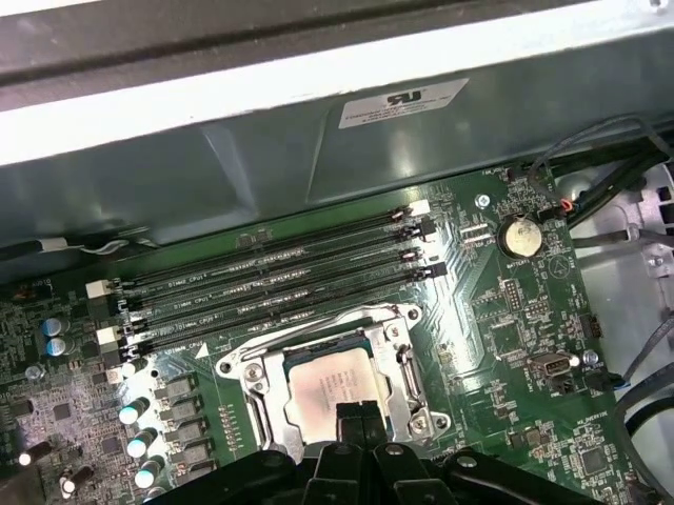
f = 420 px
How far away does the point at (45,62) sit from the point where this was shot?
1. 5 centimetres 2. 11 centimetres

1

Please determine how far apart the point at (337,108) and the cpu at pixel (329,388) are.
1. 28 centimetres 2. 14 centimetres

2

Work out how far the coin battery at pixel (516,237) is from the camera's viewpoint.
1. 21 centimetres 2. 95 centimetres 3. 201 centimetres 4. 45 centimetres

1

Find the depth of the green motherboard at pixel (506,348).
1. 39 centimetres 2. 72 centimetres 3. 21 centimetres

3

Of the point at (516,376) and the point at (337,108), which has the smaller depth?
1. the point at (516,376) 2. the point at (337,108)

2

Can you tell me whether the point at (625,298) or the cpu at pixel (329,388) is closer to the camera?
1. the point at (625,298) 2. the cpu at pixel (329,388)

2

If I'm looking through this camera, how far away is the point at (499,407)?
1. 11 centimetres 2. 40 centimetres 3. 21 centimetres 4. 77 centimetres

3

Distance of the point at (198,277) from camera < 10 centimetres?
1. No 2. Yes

1

